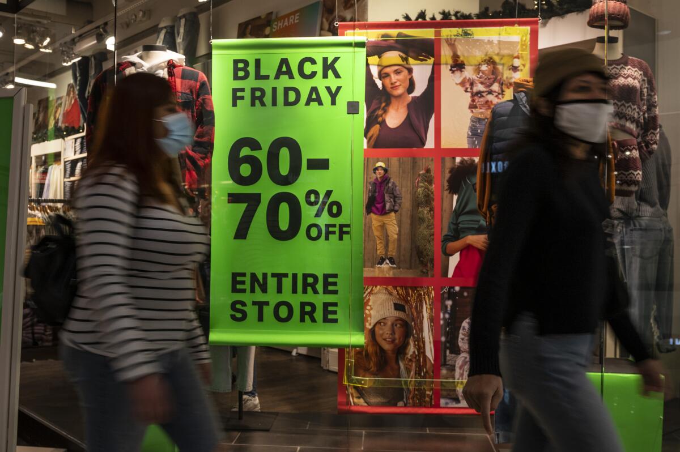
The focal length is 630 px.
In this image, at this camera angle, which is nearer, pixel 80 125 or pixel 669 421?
pixel 669 421

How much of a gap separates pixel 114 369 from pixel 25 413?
8.37ft

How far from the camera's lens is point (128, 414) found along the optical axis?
4.14 ft

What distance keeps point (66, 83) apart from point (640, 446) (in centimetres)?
316

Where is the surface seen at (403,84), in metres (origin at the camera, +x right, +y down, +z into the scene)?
(0.31, -0.68, 3.05)

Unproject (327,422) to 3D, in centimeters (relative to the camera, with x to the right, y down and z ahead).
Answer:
(-6, 98, 315)

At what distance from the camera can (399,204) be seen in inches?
122

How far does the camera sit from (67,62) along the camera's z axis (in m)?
3.35

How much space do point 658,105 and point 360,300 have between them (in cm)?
142

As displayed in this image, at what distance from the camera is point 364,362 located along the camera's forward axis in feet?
10.2

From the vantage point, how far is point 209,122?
111 inches

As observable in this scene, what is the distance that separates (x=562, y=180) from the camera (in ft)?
3.97

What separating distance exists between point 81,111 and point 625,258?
2655 millimetres

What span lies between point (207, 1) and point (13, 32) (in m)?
1.30

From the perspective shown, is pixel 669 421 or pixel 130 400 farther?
pixel 669 421

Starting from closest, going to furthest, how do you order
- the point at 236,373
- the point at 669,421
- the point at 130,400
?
1. the point at 130,400
2. the point at 669,421
3. the point at 236,373

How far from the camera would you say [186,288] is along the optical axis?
1405 millimetres

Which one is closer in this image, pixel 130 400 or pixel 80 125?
pixel 130 400

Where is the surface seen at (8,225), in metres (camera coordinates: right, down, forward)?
(-1.25, 0.00, 2.38)

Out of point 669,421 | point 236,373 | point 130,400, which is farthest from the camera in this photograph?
point 236,373

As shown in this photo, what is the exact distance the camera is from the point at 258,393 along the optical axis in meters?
3.01

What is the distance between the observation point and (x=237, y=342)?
2775 mm

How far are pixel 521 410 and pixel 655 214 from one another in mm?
1468
